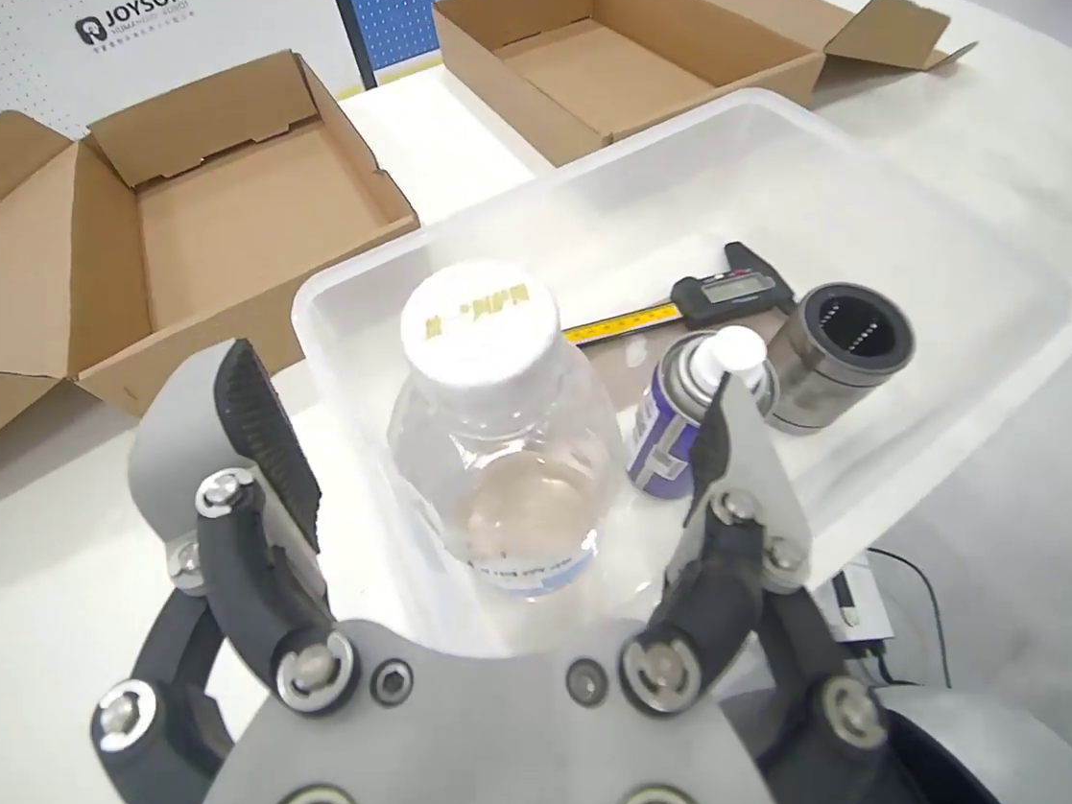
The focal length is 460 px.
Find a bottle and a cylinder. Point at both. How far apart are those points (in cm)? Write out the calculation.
Bottle: pixel (677, 398), depth: about 16.0 cm
Cylinder: pixel (843, 364), depth: about 19.1 cm
Offset across the image: about 8.5 cm
Depth offset = 19.1 - 16.0 = 3.1 cm
Total distance = sqrt(offset across the image^2 + depth offset^2) = sqrt(8.5^2 + 3.1^2) = 9.0 cm
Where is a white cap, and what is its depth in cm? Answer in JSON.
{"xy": [736, 349], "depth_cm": 14.5}
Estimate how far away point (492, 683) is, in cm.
5.8
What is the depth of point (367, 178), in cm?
39.4
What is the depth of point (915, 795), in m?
0.483
